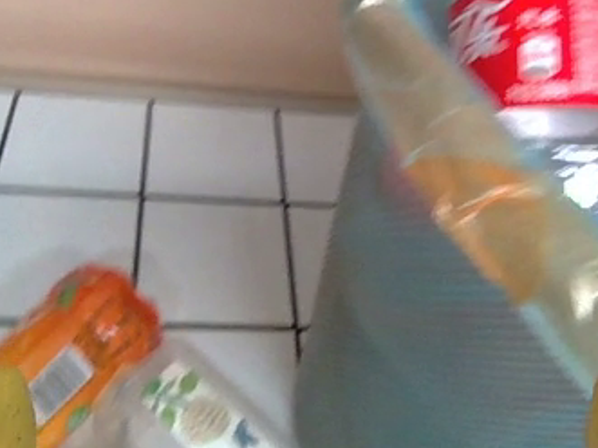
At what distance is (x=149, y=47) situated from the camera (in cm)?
56.5

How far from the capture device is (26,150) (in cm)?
50.1

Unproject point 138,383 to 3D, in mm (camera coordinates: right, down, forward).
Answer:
(-77, 75, 350)

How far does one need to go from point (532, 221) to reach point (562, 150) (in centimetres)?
10.0

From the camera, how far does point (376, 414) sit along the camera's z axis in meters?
0.290

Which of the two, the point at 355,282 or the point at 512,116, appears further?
the point at 355,282

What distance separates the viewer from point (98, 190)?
49.0 cm

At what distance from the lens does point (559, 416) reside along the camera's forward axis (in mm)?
209

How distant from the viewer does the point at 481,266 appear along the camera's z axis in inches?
5.82

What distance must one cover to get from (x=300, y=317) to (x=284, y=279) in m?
0.029

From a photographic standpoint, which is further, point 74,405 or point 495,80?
point 74,405

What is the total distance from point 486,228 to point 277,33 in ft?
1.476

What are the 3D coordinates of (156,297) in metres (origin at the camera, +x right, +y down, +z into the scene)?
(-0.088, 0.044, 0.446)

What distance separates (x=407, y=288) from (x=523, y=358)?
0.046 m

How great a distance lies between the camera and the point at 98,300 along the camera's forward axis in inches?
14.39

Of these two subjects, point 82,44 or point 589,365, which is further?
point 82,44

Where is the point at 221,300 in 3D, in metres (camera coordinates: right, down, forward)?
(-0.048, 0.047, 0.453)

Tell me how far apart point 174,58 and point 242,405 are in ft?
1.058

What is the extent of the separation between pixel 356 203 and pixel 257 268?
0.711ft

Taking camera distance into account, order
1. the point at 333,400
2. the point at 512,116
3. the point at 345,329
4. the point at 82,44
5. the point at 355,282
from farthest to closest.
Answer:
the point at 82,44, the point at 333,400, the point at 345,329, the point at 355,282, the point at 512,116

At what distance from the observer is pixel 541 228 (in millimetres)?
144

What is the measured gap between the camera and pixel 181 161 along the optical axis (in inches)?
20.51

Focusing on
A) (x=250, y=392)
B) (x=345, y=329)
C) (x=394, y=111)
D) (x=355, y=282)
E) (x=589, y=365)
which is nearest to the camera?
(x=589, y=365)
